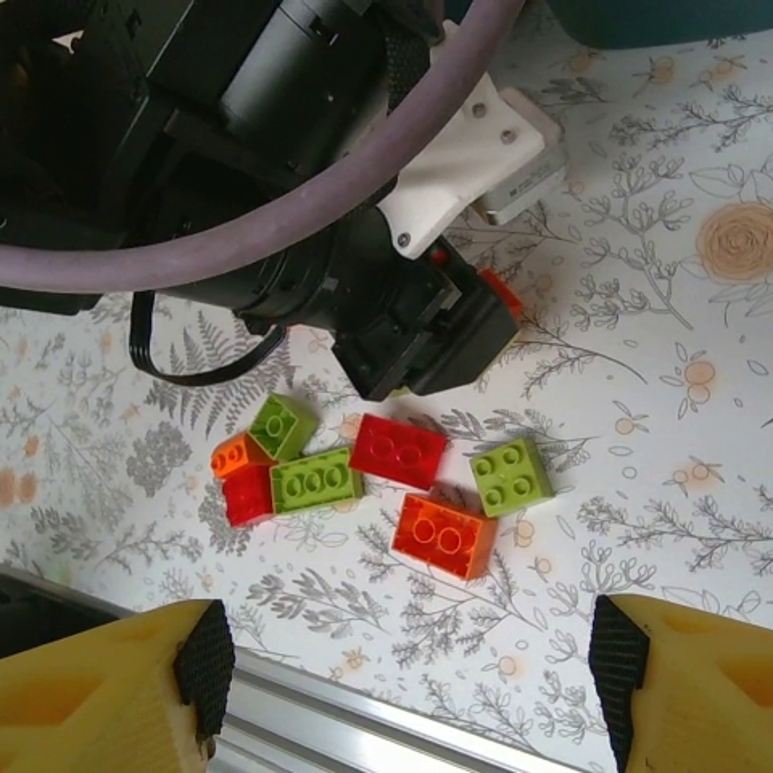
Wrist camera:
Question: Starting your eye at the light green lego at x=512, y=482 in the image and moving it to the glossy light-green square brick at x=282, y=427, does your gaze move right or left?
A: right
B: left
Answer: B: left

Question: If the light green lego at x=512, y=482 were nudged slightly rightward in the image, would it get farther sideways from the glossy light-green square brick at x=282, y=427?
A: no
B: yes
Answer: B: yes

